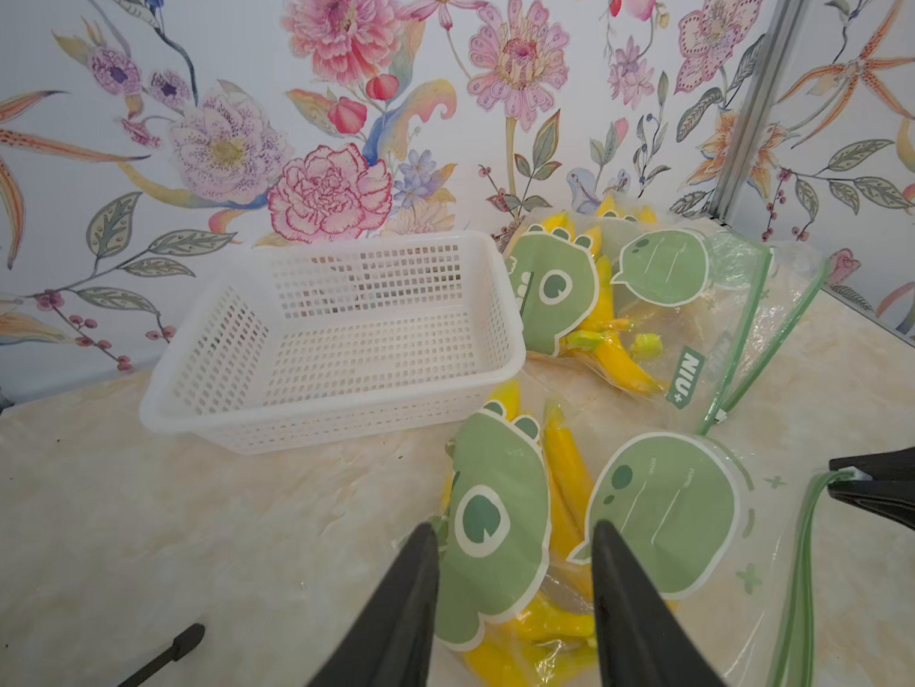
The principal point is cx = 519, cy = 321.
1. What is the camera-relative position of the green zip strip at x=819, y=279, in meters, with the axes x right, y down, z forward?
(0.372, -0.042, 0.495)
